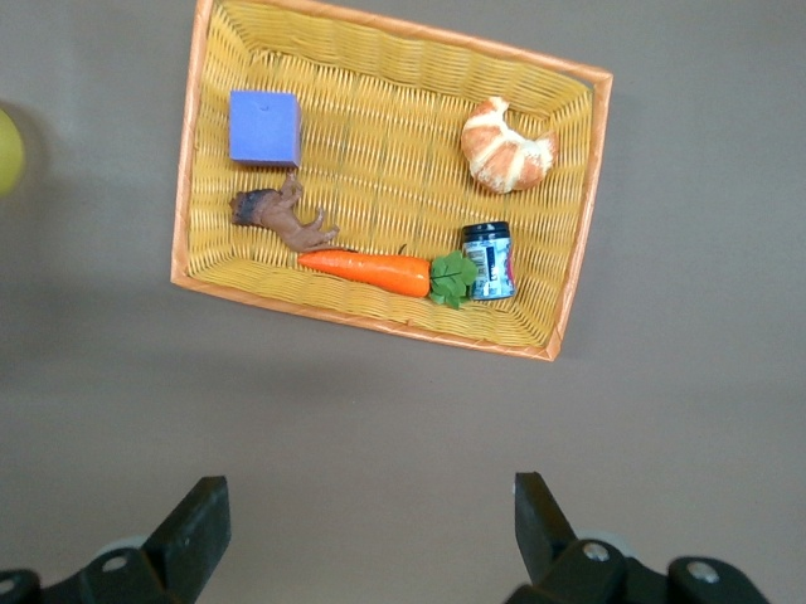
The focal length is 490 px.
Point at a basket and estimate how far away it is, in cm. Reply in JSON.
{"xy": [387, 88], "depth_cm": 51.3}
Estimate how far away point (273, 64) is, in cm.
50.0
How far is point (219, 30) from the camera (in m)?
0.453
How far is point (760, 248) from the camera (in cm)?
54.7
